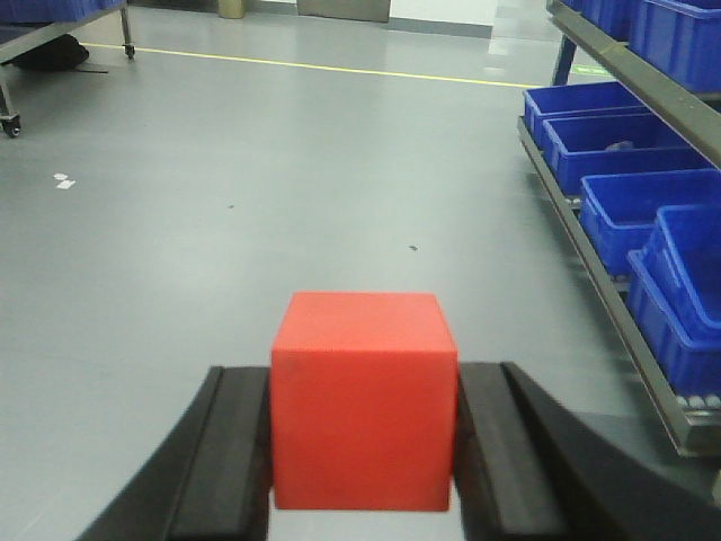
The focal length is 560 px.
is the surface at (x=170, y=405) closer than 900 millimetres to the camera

Nope

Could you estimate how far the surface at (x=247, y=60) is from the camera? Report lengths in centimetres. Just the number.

379.2

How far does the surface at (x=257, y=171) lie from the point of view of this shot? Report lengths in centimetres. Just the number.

239.0

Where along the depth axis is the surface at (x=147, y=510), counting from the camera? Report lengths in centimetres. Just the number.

7.8

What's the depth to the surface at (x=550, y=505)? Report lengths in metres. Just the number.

0.084

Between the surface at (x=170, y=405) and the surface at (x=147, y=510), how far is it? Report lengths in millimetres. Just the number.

1353

